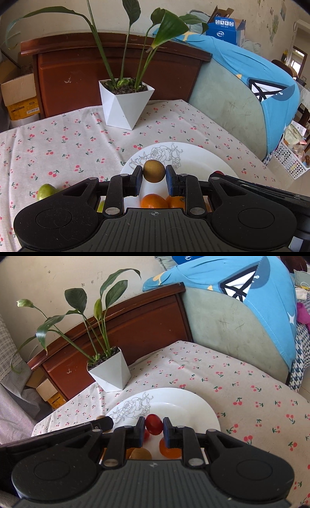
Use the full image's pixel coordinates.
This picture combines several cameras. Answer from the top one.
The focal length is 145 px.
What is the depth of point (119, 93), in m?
0.23
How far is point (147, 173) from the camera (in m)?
0.14
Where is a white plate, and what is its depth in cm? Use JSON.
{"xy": [195, 160], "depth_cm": 24.5}
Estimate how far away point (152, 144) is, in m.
0.27
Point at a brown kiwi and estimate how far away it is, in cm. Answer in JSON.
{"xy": [154, 171], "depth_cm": 13.8}
